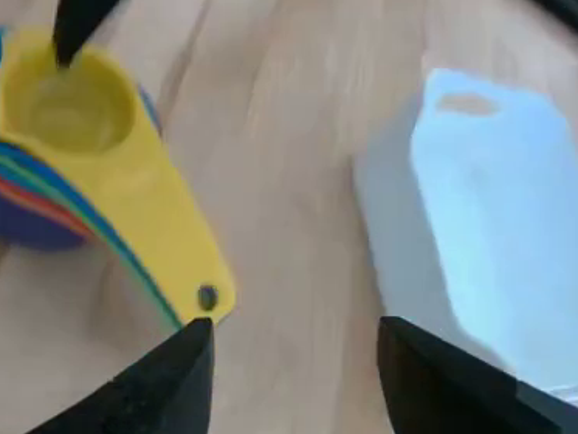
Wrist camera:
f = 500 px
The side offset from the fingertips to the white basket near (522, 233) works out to 18.9 centimeters to the right.
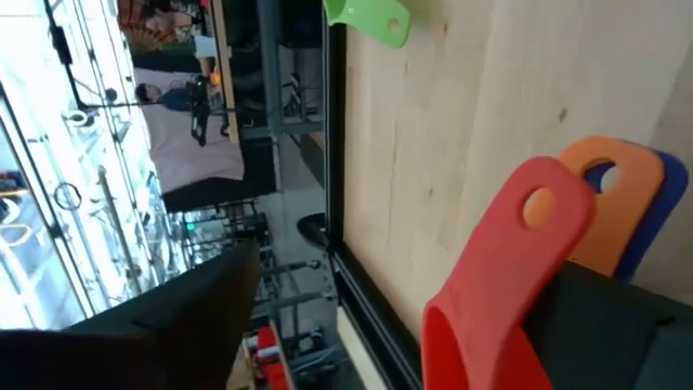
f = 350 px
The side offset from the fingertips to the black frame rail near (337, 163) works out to 2.6 centimeters to the left.
